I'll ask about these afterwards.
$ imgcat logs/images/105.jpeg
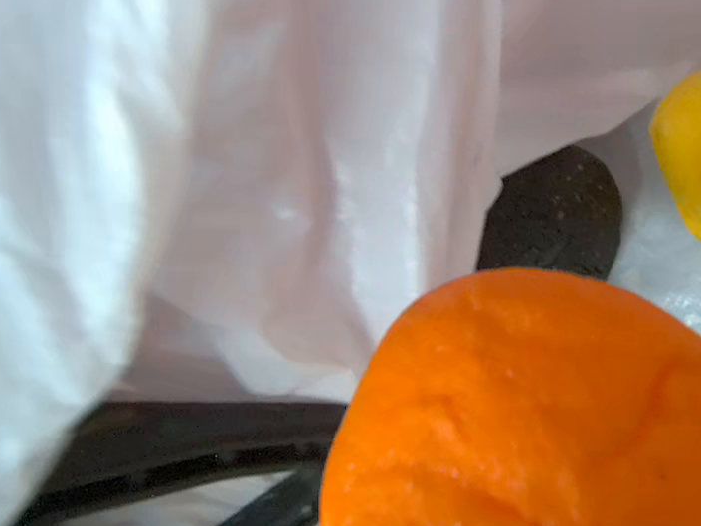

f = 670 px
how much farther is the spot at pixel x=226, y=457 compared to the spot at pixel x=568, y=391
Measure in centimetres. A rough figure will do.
6 centimetres
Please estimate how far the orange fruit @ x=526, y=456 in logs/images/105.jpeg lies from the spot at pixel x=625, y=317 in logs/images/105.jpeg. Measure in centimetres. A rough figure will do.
2 centimetres
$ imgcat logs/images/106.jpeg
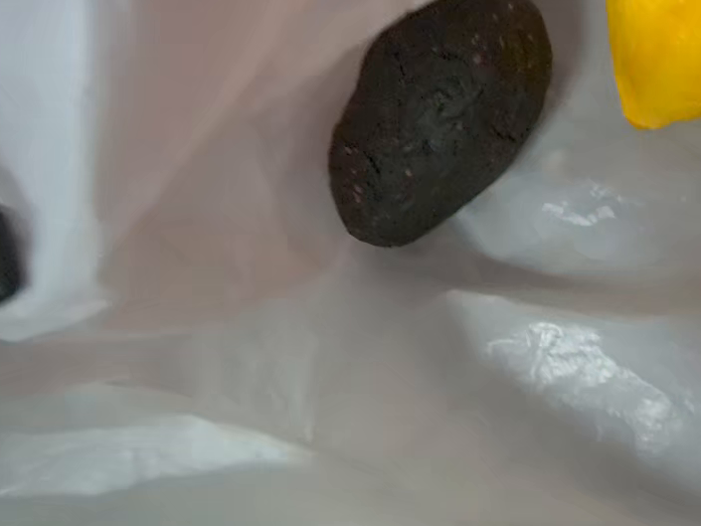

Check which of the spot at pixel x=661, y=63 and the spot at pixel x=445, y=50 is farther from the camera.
the spot at pixel x=445, y=50
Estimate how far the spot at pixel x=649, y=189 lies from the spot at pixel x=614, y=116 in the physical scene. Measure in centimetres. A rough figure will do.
3 centimetres
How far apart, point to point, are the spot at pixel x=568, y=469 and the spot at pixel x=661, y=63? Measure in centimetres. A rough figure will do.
13 centimetres
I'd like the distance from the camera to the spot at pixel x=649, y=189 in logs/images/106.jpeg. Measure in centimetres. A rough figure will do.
21 centimetres
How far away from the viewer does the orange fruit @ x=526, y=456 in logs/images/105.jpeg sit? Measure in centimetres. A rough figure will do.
8 centimetres
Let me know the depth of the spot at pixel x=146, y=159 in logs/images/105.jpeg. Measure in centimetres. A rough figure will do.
7 centimetres
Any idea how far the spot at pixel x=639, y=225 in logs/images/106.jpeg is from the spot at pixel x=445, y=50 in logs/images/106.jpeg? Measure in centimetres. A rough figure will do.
8 centimetres
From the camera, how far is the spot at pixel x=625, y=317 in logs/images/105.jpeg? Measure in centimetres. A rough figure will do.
9 centimetres
